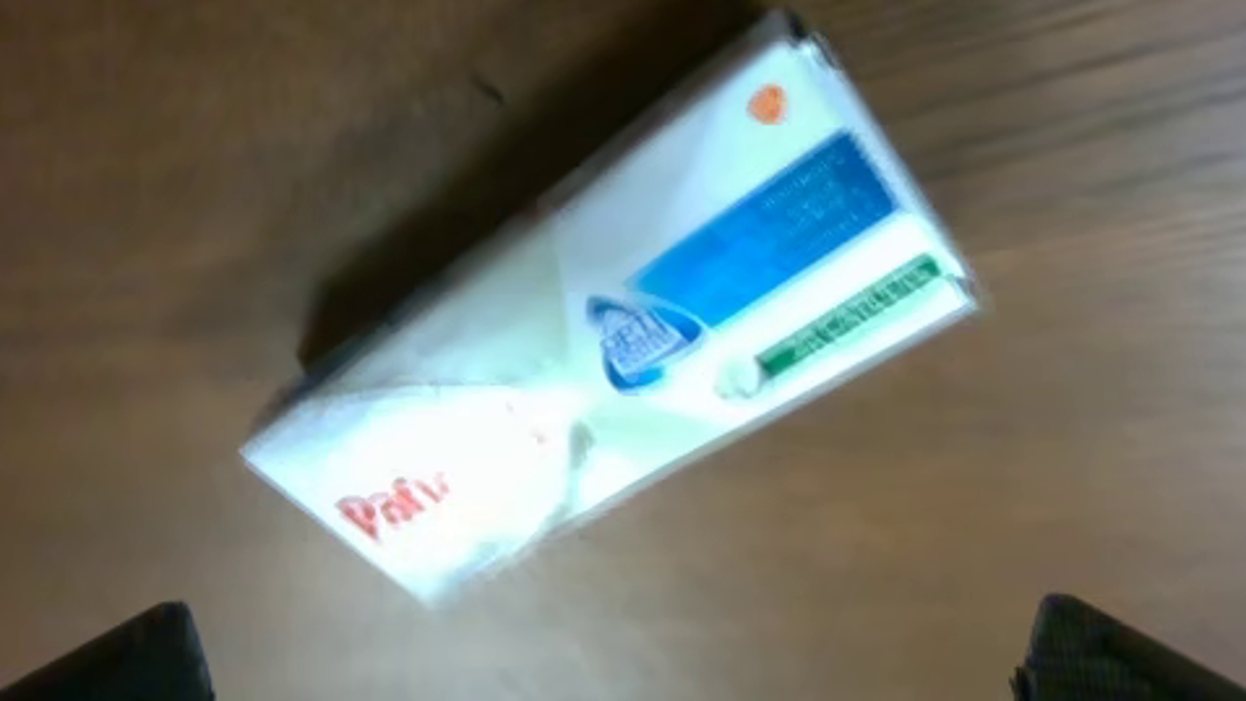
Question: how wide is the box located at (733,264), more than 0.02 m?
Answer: Yes

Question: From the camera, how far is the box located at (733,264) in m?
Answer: 0.121 m

